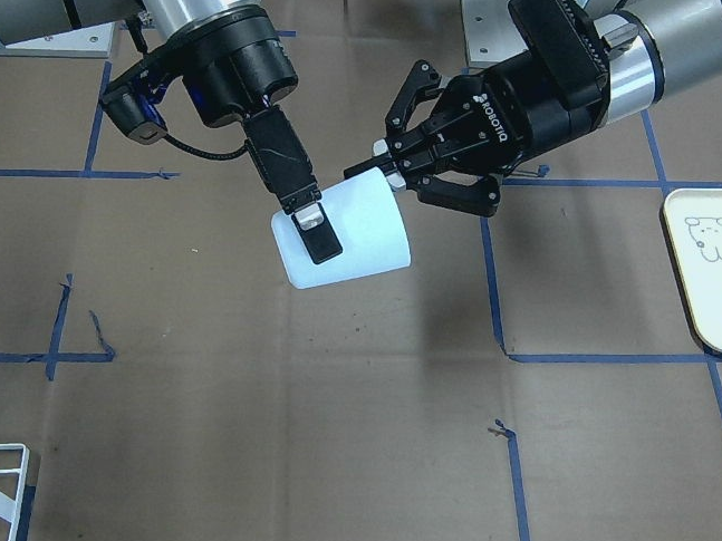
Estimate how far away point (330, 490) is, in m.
0.786
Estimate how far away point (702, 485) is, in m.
0.806
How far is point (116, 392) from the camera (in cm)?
82.8
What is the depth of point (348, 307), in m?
0.890
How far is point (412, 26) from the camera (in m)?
1.100
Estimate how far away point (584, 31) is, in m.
0.492
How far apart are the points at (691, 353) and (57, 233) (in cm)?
74.4
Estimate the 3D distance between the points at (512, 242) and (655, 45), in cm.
41.9
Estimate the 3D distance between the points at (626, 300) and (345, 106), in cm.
43.2
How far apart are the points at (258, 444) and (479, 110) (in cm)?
42.9
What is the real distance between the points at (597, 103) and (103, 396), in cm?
58.0
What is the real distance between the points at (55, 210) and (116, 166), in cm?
9.2
